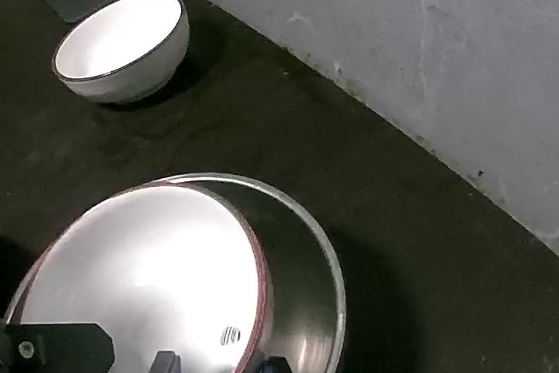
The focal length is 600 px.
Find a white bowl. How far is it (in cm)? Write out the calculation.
Position in the image: (120, 31)
Edge pixels: (65, 83), (187, 19)
Apparent size = sqrt((187 - 65)^2 + (83 - 19)^2) = 138 px
Real size: about 8.1 cm
Distance from the camera = focal length * real size / apparent size = 600 * 8.1 / 138 = 35.2 cm
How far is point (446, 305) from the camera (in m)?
0.214
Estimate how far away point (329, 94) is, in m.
0.308
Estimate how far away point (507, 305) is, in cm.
20.4
